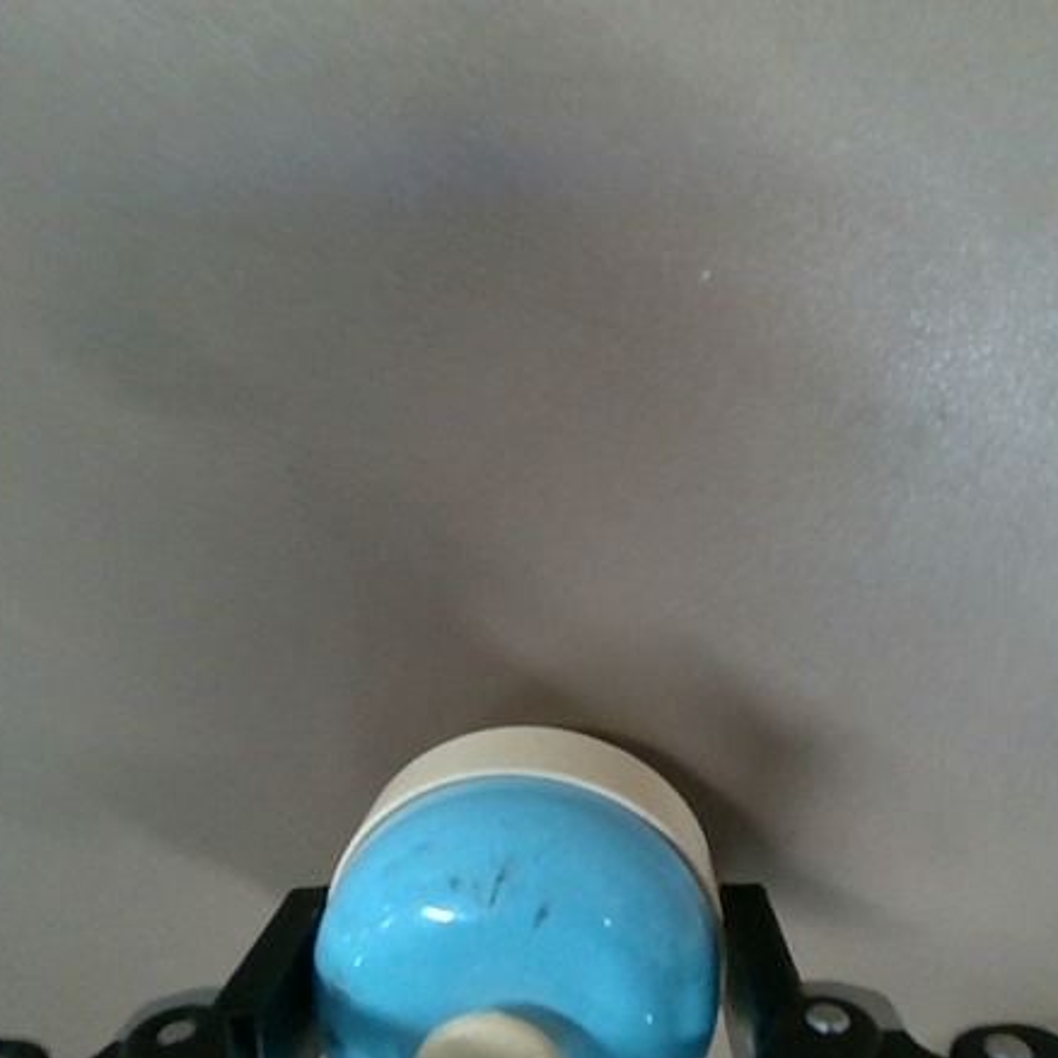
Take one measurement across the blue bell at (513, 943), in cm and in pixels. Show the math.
Actual size ≈ 5.6 cm
Edges: (315, 943), (721, 943)
Size in pixels = 721 - 315 = 406 px
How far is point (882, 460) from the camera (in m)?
0.14
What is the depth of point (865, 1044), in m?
0.11
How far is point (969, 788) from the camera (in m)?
0.15
